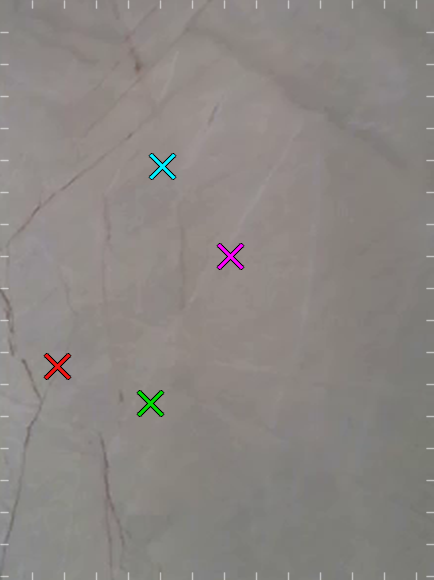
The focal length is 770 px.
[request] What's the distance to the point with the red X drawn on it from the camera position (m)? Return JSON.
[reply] {"estimate_m": 0.170}
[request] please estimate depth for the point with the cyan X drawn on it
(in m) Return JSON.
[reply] {"estimate_m": 0.180}
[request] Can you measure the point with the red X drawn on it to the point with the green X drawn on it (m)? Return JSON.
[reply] {"estimate_m": 0.022}
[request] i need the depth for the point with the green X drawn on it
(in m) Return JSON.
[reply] {"estimate_m": 0.166}
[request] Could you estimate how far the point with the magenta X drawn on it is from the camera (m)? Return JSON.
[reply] {"estimate_m": 0.173}
